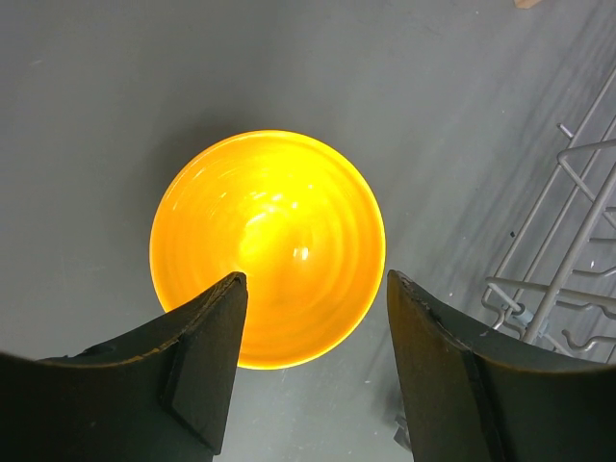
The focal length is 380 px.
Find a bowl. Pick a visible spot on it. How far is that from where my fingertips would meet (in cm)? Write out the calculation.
Where the fingertips would meet: pixel (315, 280), depth ≈ 14.9 cm
Bowl: pixel (270, 206), depth ≈ 23.2 cm
Ahead = object depth - fingertip depth = 23.2 - 14.9 = 8.3 cm
Right of the fingertips ≈ -2.7 cm
Down from the fingertips ≈ -3.5 cm
Total distance = sqrt(ahead^2 + right^2 + down^2) = sqrt(8.3^2 + (-2.7)^2 + (-3.5)^2) = 9.4 cm
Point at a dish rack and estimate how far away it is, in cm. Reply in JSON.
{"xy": [574, 321], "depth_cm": 32.9}
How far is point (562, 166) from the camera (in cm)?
32.4
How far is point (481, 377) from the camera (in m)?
0.062
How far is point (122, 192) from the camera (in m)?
0.219
